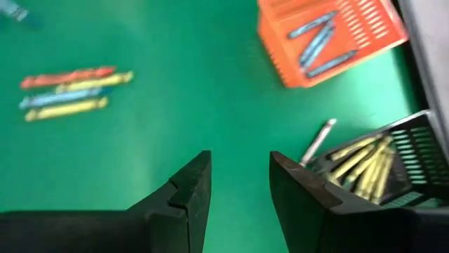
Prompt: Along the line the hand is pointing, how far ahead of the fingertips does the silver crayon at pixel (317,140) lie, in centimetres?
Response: 16.6 cm

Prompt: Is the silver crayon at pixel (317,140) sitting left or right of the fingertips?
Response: right

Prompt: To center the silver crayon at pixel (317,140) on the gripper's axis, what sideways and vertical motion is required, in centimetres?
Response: right: 10.7 cm; down: 6.3 cm

